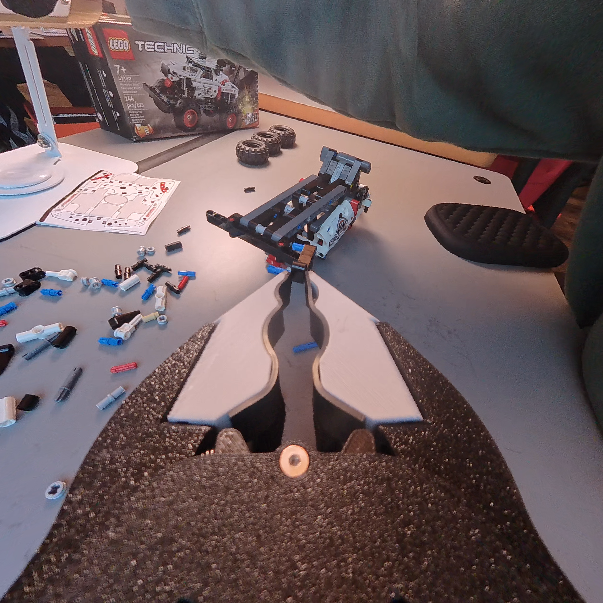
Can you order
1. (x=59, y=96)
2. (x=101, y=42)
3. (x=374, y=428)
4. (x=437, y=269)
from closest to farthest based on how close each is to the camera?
1. (x=374, y=428)
2. (x=437, y=269)
3. (x=101, y=42)
4. (x=59, y=96)

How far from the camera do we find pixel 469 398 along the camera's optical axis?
0.201m

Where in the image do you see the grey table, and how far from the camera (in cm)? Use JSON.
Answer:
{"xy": [424, 326], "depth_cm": 24.4}

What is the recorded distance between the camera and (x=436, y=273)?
302 millimetres

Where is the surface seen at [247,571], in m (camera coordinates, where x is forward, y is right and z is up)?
(0.039, -0.008, -0.042)

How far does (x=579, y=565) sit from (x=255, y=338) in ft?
0.736

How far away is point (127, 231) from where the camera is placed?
0.279 meters

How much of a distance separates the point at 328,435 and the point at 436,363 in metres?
0.116

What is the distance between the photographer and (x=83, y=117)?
1.615m

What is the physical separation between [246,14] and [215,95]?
323mm

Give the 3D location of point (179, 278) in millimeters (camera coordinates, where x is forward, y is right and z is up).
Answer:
(245, -118, 23)

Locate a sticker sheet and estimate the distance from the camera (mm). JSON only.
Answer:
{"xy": [111, 202], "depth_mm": 303}

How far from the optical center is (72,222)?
274 millimetres

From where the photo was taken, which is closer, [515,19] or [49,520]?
[49,520]

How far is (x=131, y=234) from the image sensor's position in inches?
10.94

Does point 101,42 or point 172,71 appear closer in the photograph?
point 101,42

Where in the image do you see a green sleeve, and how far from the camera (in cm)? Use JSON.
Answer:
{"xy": [391, 65], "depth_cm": 22.9}

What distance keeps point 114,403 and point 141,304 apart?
3.36 inches

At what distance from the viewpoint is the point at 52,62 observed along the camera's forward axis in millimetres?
1388

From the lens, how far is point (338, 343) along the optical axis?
3.46 inches
